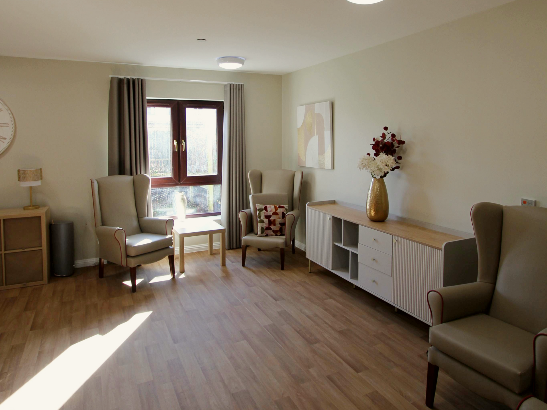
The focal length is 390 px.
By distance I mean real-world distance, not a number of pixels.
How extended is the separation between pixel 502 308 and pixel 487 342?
17.1 inches

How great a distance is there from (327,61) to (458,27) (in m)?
1.82

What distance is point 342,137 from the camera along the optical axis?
4473 millimetres

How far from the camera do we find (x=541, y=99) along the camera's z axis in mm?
2535

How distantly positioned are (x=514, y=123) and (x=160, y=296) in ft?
11.1

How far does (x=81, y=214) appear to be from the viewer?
187 inches

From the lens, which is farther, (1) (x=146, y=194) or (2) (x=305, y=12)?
(1) (x=146, y=194)

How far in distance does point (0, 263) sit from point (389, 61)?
14.4ft

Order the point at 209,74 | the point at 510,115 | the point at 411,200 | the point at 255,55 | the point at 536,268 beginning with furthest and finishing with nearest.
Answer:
the point at 209,74 → the point at 255,55 → the point at 411,200 → the point at 510,115 → the point at 536,268

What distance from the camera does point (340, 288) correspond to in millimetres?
4070

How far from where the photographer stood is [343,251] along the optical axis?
4.15 metres

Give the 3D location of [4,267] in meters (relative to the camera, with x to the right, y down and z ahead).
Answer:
(-2.78, 0.65, 4.06)

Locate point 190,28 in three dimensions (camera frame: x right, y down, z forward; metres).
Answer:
(-0.69, -1.47, 3.29)

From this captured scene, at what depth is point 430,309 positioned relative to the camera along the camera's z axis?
261 centimetres

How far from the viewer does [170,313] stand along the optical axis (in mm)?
3518

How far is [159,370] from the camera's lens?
2646 millimetres

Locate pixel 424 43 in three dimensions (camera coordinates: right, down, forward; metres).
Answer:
(1.28, -1.37, 3.34)

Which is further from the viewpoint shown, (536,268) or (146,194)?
(146,194)

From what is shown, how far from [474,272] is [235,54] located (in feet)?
10.4

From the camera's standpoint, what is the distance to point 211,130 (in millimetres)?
5516

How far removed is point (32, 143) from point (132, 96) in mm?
1235

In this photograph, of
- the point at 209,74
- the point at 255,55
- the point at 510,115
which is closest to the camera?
the point at 510,115

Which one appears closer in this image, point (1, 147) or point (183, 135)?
point (1, 147)
